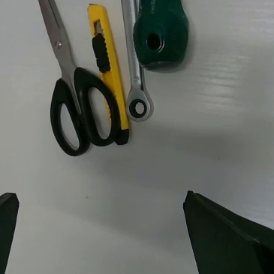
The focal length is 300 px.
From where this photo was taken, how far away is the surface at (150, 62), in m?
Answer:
0.182
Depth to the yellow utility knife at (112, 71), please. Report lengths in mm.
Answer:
212
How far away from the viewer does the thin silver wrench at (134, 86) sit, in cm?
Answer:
21.2
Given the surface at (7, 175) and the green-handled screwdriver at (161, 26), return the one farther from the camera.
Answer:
surface at (7, 175)
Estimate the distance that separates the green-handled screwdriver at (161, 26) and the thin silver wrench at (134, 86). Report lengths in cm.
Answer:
5.0
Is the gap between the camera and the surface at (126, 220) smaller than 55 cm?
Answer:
Yes
